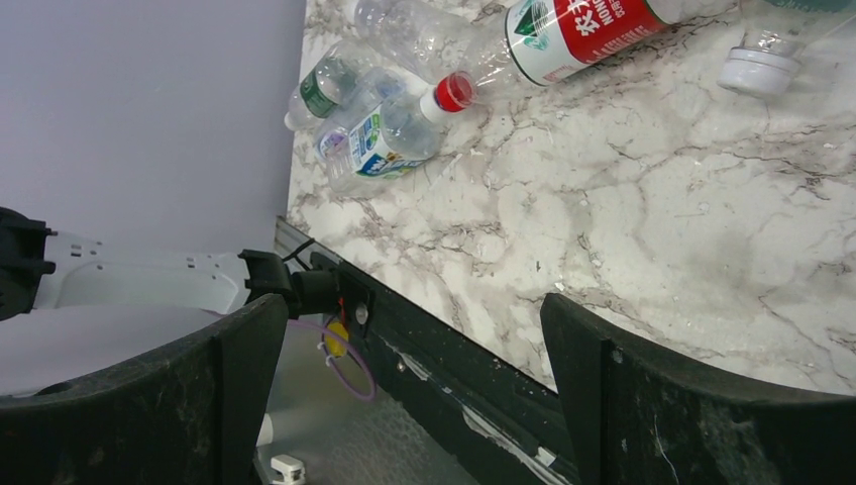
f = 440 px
Q1. is the white cap at <756, 75> on the left or right of the robot's hand in this shot?
A1. right

Q2. Can you tell me whether the white-labelled bottle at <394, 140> is more than 190 millimeters from the gripper's fingertips in a straight line? (yes/no)
A2. yes

Q3. Would the fingertips undershoot the level of the white cap at <756, 75> were the gripper moved 150 millimeters forward along its axis? (yes/no)
A3. no

